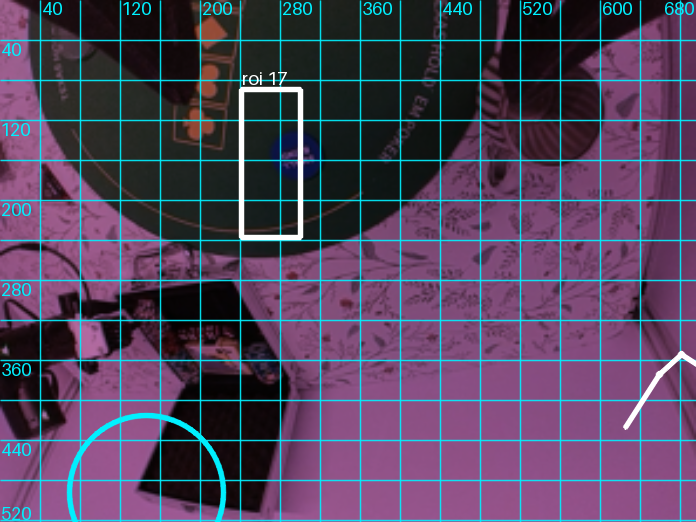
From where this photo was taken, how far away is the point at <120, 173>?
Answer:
Roughly 35.4 cm.
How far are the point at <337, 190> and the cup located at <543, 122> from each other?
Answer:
Estimated: 20.3 cm.
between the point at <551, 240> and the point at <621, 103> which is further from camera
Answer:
The point at <551, 240> is further away.
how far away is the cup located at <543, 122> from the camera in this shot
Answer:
27.5 cm, roughly.
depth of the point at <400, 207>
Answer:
I'd say 36.2 cm.
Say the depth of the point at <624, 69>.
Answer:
Depth: 24.6 cm.
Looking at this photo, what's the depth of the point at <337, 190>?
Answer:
Roughly 35.5 cm.
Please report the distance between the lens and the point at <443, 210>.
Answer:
36.2 cm.
